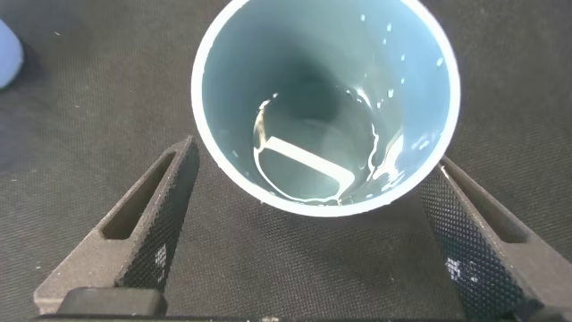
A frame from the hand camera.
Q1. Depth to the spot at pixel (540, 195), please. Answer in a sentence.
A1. The spot at pixel (540, 195) is at a depth of 16.9 cm.

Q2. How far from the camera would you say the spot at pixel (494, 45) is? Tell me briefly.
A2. The depth of the spot at pixel (494, 45) is 18.4 cm.

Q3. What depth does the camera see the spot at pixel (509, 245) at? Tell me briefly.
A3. The depth of the spot at pixel (509, 245) is 7.9 cm.

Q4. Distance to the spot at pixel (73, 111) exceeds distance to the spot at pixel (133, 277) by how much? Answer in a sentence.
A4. The distance from the camera to the spot at pixel (73, 111) minus the distance to the spot at pixel (133, 277) comes out to 11.6 cm.

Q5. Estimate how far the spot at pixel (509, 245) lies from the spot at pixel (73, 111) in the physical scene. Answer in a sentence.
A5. Measured in 3D, the distance from the spot at pixel (73, 111) to the spot at pixel (509, 245) is 23.6 cm.

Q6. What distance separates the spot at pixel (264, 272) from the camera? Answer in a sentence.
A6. The photo places the spot at pixel (264, 272) at a depth of 17.1 cm.

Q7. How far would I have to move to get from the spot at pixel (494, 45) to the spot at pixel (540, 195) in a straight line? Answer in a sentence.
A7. The real-world distance between the spot at pixel (494, 45) and the spot at pixel (540, 195) is approximately 9.7 cm.

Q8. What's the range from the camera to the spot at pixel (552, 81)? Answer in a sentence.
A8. The scene depth at the spot at pixel (552, 81) is 17.9 cm.

